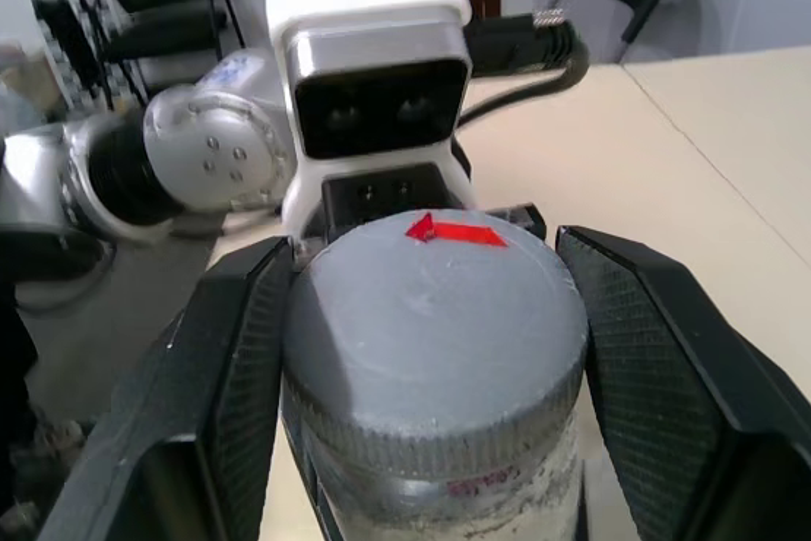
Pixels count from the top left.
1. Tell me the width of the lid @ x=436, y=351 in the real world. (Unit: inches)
approximately 1.7 inches
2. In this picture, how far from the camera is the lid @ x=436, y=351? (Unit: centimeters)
approximately 7.8 centimeters
